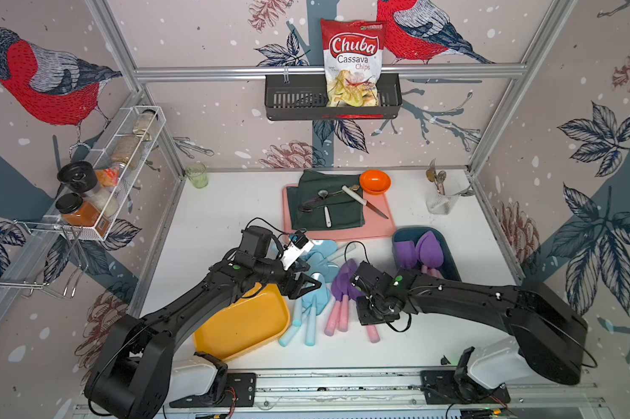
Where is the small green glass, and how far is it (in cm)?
(196, 172), 118.6 cm
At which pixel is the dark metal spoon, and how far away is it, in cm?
(307, 206), 110.2 cm
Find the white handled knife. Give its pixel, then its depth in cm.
(346, 190), 113.9 cm
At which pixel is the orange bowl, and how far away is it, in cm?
(371, 181), 113.1 cm
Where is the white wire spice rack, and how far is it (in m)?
(105, 182), 0.696 m
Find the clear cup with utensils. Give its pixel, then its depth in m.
(436, 200), 1.033 m
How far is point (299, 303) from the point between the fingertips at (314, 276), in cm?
10.9
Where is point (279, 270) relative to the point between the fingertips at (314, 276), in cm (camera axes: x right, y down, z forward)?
-8.3, -3.5, -7.7
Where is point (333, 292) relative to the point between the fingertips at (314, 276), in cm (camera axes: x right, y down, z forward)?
5.7, 7.2, 9.7
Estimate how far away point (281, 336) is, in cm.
79.7
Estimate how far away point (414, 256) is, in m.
0.968
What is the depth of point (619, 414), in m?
0.711
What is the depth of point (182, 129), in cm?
112.9
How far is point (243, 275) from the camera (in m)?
0.621
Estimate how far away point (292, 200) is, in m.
1.122
